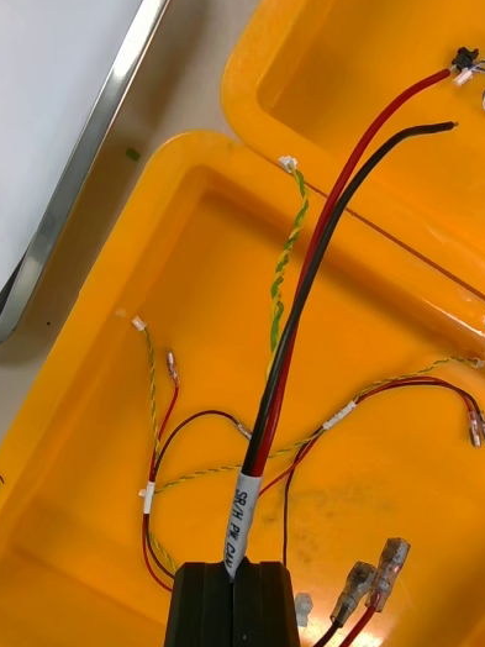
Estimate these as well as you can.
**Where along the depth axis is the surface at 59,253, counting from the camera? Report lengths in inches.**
about 11.3 inches

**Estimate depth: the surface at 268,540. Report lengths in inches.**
about 12.3 inches

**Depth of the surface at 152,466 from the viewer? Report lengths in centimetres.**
about 29.7 centimetres

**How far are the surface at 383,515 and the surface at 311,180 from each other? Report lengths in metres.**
about 0.217 metres

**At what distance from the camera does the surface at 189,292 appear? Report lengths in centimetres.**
about 28.6 centimetres

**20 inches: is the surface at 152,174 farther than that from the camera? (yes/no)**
no

